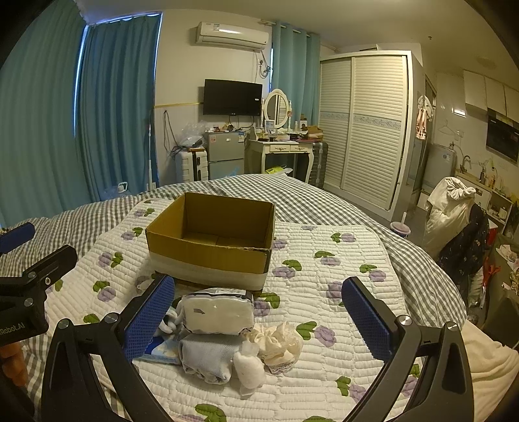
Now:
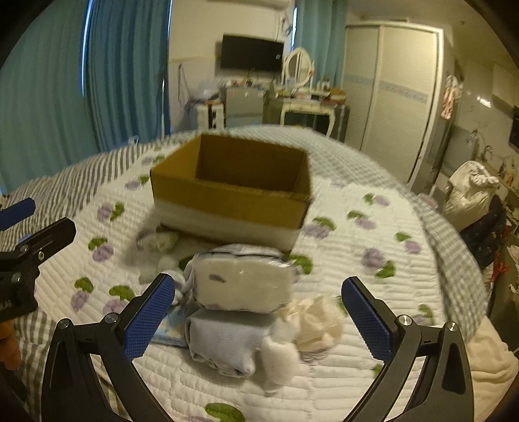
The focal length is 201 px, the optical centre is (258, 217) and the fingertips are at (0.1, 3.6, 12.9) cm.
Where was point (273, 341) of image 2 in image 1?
[241, 354]
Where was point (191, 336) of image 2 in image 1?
[183, 354]
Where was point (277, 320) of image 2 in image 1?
[245, 341]
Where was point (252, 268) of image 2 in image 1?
[222, 303]
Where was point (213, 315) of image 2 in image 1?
[198, 338]
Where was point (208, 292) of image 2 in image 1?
[193, 321]
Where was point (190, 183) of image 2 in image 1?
[177, 240]
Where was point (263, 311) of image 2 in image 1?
[232, 333]
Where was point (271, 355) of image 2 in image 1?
[241, 365]
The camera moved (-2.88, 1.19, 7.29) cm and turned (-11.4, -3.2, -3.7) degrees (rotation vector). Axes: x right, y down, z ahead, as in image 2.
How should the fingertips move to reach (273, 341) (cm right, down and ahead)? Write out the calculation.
In image 1: (241, 354)
Lens distortion: too large to triangulate
Depth by eye ≈ 14.3 cm
Right of the camera ≈ 1.2 cm
Down from the camera ≈ 10.2 cm
Offset = (right, down, depth) − fingertips = (1.2, 10.2, 14.3) − (0.1, 3.6, 12.9) = (1.1, 6.6, 1.4) cm
Would the fingertips close on that exact spot? no
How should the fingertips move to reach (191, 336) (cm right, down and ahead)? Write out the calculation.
In image 1: (183, 354)
Lens distortion: too large to triangulate
Depth by eye ≈ 15.2 cm
Right of the camera ≈ -6.1 cm
Down from the camera ≈ 10.8 cm
Offset = (right, down, depth) − fingertips = (-6.1, 10.8, 15.2) − (0.1, 3.6, 12.9) = (-6.2, 7.2, 2.3) cm
Would the fingertips close on that exact spot? no
